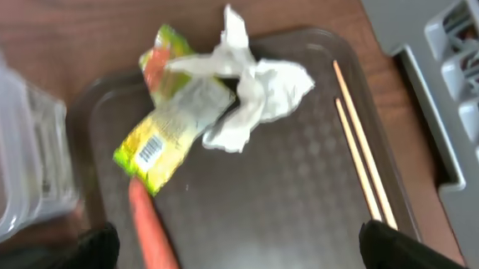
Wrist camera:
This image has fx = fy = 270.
> In a Ken Burns effect going from the chopsticks seen at (358, 156) to the yellow-green wrapper seen at (171, 125), does the view drift left or right?
left
> Tap the chopsticks seen at (358, 156) on its right side, camera view. Does the chopsticks seen at (358, 156) end up closer or farther, relative to the yellow-green wrapper seen at (171, 125)?
closer
> Suppose the orange carrot seen at (155, 238) gets towed away from the white tissue seen at (258, 97). Which side of the orange carrot seen at (155, 238) is at the front, left or right?
left
> Which direction, left or right, do you sweep the orange carrot seen at (155, 238) to get it closer to the gripper, as the camera sees it?
right
